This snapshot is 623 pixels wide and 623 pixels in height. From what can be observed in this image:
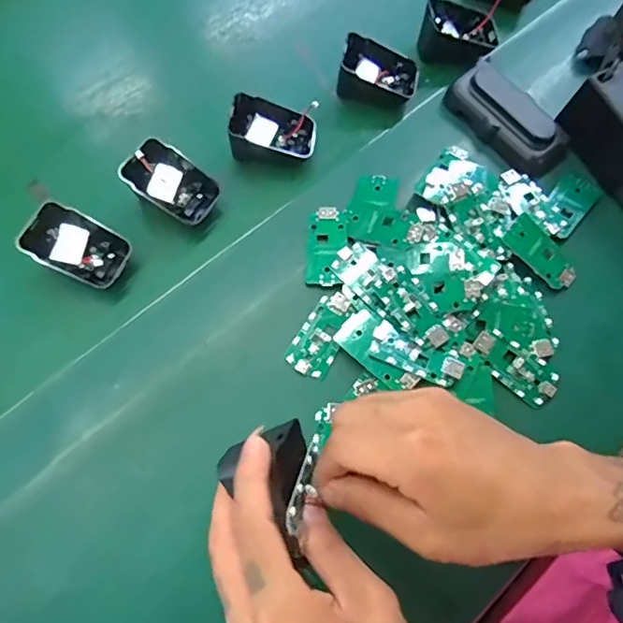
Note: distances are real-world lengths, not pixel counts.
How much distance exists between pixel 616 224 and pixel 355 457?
1.056ft

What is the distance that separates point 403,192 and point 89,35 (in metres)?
0.50

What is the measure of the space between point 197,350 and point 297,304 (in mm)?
79

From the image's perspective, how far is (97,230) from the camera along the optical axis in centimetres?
38.8

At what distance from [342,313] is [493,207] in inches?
5.65

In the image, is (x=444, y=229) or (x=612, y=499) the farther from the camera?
(x=444, y=229)

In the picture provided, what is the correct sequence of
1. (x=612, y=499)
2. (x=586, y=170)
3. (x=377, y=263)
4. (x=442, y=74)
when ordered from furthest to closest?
(x=442, y=74) > (x=586, y=170) > (x=377, y=263) > (x=612, y=499)

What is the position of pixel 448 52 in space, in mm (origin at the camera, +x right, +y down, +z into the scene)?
(122, -231, 473)

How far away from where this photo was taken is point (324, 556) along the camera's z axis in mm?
256

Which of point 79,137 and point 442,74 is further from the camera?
point 79,137

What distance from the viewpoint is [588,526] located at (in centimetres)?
24.7

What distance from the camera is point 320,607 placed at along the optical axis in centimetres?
22.6

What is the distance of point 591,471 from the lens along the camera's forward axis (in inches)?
10.58

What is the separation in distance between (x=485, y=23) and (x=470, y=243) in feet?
0.78

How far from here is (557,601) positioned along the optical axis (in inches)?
15.26

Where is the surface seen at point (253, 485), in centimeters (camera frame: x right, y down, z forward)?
(-2.7, 7.9, 24.1)

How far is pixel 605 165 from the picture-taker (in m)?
0.43

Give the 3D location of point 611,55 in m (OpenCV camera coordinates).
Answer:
(0.264, -0.225, 0.466)

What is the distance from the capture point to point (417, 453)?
0.24 metres

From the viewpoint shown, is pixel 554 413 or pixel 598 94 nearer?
pixel 554 413

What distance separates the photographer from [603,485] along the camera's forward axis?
26.3 cm

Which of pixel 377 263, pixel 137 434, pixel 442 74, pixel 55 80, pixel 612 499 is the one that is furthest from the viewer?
pixel 55 80

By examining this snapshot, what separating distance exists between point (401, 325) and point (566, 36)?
0.48m
